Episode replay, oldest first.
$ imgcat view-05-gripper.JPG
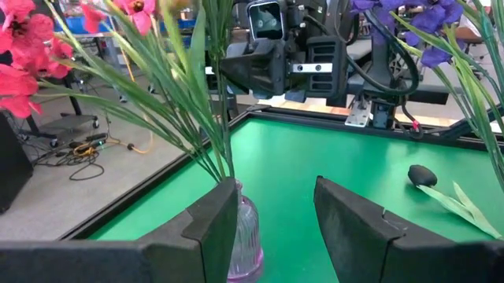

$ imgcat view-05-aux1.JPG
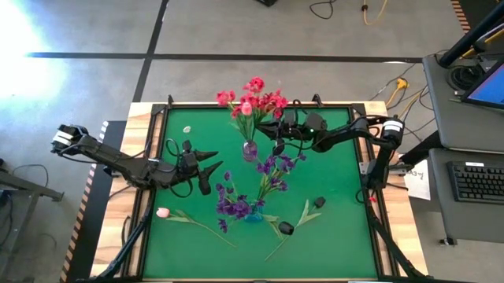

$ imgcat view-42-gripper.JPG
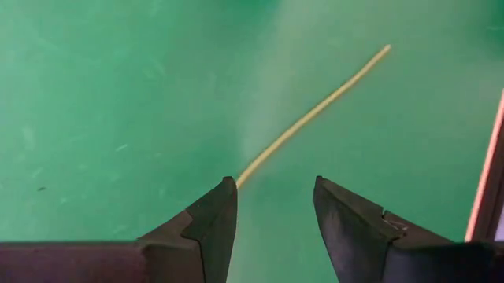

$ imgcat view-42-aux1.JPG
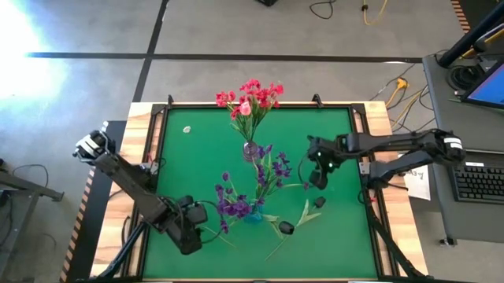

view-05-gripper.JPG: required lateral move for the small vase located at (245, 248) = Left.
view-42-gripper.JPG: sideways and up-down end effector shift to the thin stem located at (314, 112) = Right 33 millimetres, then up 14 millimetres.
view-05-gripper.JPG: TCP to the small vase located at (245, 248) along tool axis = 127 millimetres.
